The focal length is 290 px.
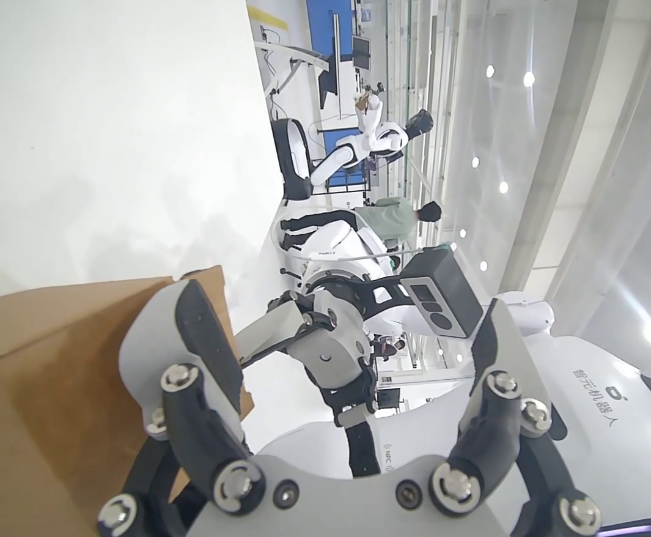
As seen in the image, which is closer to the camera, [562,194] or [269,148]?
[269,148]

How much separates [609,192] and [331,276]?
18.738ft

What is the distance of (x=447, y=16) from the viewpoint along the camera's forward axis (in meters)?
5.048

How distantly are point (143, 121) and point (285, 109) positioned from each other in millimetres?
3493

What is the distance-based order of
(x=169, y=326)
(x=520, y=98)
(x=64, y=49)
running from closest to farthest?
1. (x=169, y=326)
2. (x=64, y=49)
3. (x=520, y=98)

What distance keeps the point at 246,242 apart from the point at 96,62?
27.1 cm

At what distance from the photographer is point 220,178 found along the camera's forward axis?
0.384 meters

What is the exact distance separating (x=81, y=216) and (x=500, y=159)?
266.02 inches

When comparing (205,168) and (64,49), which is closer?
(64,49)

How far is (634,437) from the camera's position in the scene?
0.861 feet

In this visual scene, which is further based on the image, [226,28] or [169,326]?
[226,28]

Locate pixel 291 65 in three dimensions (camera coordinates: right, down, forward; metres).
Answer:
(-0.354, -2.094, 3.117)

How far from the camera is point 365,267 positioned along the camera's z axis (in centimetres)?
31.1

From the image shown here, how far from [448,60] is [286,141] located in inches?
195.68

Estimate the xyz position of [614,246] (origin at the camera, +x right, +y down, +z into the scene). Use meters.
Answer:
(4.395, -0.364, 3.951)

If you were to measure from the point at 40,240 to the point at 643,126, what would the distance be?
18.216 ft

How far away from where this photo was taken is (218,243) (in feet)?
1.189

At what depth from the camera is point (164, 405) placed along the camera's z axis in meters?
0.070

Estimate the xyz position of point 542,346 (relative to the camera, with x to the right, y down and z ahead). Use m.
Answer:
(0.335, 0.120, 0.412)

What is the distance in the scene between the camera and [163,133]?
10.79 inches

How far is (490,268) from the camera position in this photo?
6.408 metres

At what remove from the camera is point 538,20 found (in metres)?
3.974

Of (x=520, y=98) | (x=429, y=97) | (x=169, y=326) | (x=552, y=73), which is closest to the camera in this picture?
(x=169, y=326)
